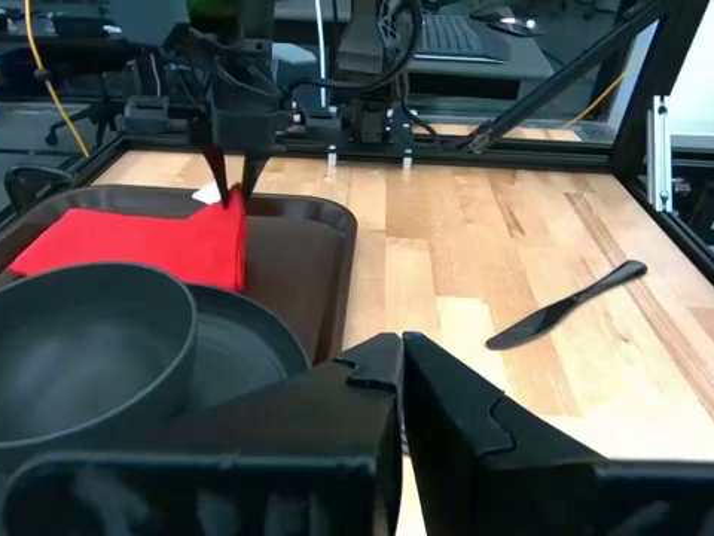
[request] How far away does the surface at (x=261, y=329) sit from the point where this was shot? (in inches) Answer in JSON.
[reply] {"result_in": 14.8}
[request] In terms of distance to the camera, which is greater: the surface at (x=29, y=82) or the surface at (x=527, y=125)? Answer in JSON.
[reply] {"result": "surface at (x=29, y=82)"}
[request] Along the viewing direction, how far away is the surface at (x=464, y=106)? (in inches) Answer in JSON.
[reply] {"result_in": 37.2}
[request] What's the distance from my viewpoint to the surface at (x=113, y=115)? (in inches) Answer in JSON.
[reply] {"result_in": 98.0}
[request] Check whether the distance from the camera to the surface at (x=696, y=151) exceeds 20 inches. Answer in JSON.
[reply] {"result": true}
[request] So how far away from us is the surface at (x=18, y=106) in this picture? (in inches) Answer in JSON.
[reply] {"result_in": 131.1}
